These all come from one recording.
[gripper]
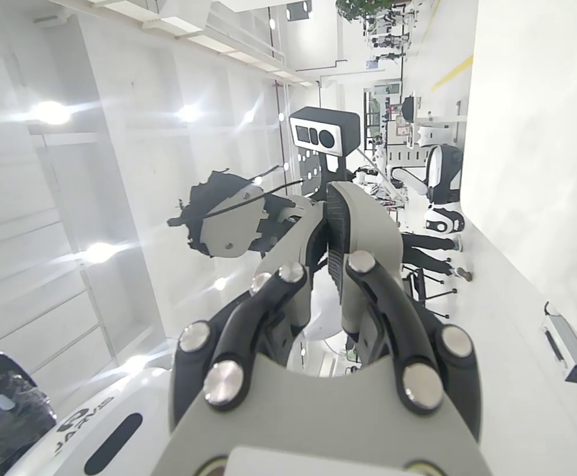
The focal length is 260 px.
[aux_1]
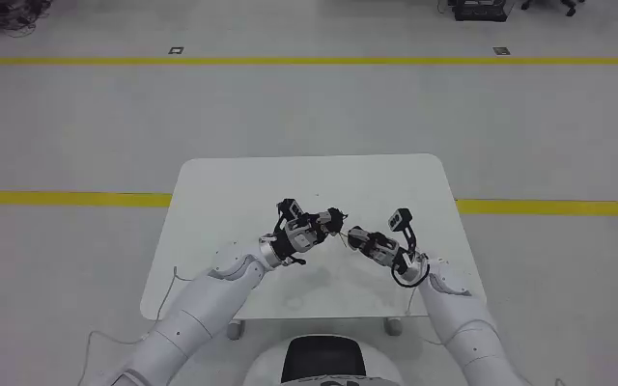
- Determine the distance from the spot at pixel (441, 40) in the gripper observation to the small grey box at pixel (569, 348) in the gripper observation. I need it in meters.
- 3.98 metres.
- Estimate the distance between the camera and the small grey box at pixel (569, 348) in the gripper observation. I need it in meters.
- 1.05 metres.
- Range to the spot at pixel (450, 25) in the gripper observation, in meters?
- 2.72 metres.
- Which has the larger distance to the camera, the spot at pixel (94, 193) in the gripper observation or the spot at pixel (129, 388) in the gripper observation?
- The spot at pixel (94, 193) in the gripper observation.
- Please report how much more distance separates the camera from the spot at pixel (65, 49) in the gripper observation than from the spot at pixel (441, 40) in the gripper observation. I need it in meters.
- 0.65 metres.
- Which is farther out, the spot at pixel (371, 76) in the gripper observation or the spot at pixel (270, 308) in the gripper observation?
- The spot at pixel (371, 76) in the gripper observation.
